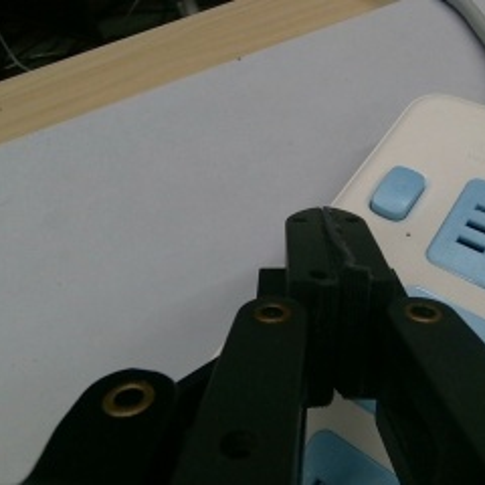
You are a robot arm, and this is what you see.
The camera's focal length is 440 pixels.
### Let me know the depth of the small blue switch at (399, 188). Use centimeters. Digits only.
12.9

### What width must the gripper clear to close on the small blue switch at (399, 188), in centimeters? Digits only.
1.2

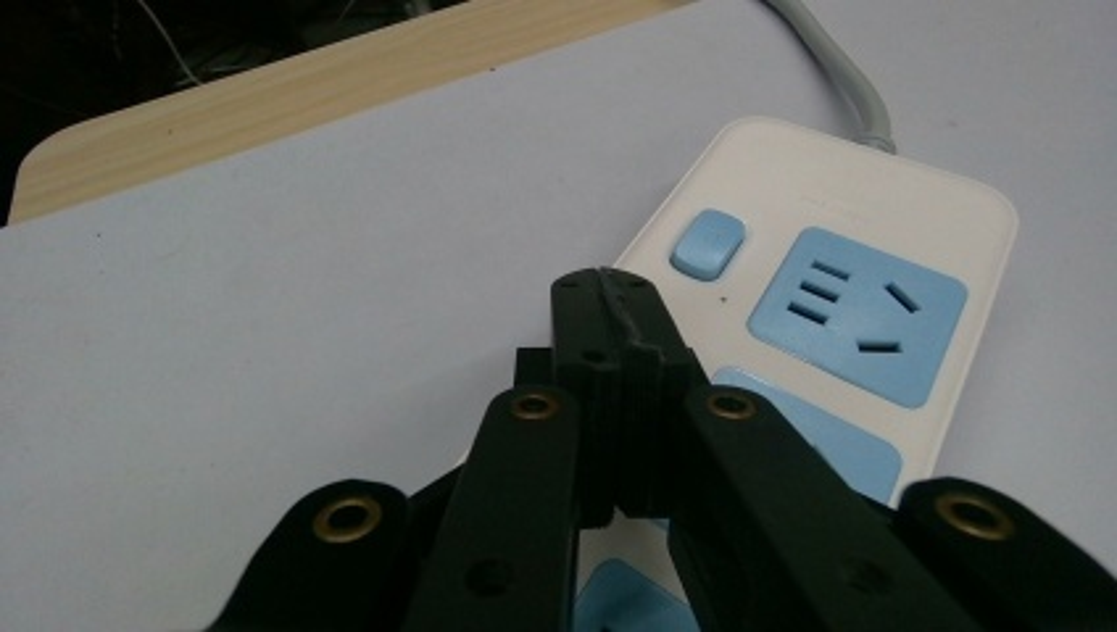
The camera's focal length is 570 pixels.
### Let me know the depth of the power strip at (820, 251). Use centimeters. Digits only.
12.3

